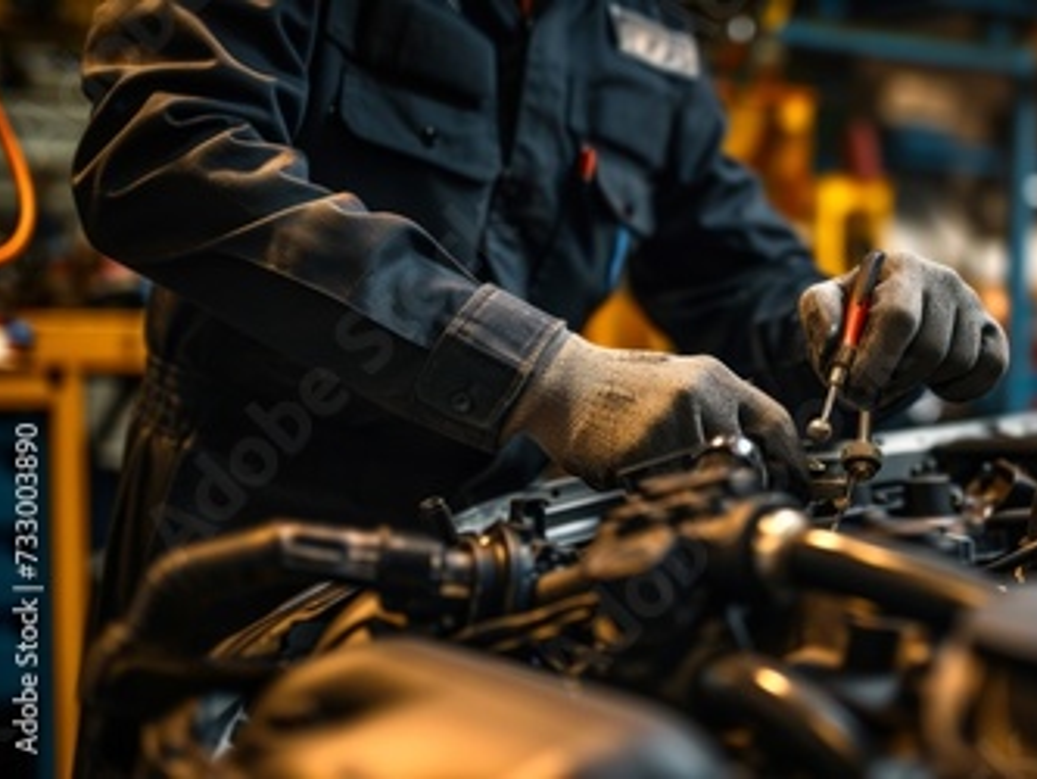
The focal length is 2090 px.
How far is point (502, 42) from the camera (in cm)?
160.5
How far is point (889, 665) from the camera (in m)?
1.061
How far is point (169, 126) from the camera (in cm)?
137.8
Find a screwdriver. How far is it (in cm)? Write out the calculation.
Pixel: (848, 341)
Edges: (817, 440), (879, 250)
Apparent size = sqrt((879 - 817)**2 + (440 - 250)**2) = 200 px
Real size ~ 13.5 cm
Depth = focal length * real size / apparent size = 2090 * 13.5 / 200 = 141.1 cm
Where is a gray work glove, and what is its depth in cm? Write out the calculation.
Pixel: (646, 412)
Edges: (518, 400), (795, 431)
Apparent size = sqrt((795 - 518)**2 + (431 - 400)**2) = 279 px
Real size ~ 17.6 cm
Depth = focal length * real size / apparent size = 2090 * 17.6 / 279 = 131.8 cm
